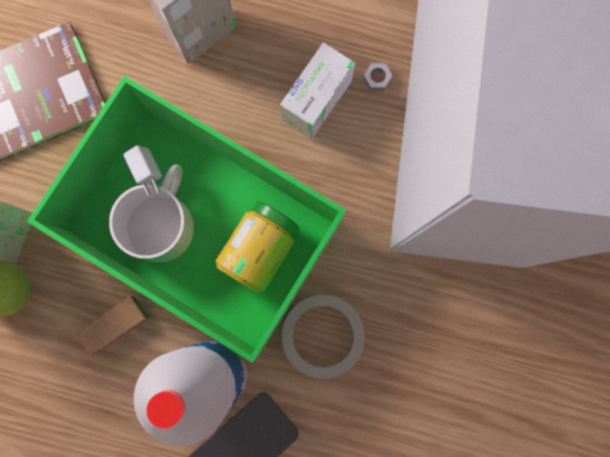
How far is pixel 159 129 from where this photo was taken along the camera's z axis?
3.032 ft

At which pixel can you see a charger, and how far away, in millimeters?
(143, 168), 811 millimeters

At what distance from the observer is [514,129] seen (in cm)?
48.4

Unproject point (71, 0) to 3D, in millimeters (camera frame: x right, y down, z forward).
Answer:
(-315, -308, 947)

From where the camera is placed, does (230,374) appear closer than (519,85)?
No

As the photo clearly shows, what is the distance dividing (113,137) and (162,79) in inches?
4.58

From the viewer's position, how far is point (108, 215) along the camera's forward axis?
2.989ft

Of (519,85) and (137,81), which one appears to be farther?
(137,81)

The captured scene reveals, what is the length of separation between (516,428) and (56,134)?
2.303ft

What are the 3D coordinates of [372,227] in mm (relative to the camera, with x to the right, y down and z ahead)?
(87, -2, 913)

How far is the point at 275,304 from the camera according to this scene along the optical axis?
2.948 feet

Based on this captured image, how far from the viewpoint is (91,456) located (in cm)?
87.9

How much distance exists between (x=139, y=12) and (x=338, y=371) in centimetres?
54.3

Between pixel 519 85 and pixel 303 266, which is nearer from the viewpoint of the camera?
pixel 519 85

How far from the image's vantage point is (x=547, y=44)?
491mm

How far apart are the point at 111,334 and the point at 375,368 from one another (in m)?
0.332

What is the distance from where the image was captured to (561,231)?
57.0cm

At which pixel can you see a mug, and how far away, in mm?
[152, 221], 906 mm

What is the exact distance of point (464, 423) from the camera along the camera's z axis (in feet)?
2.905
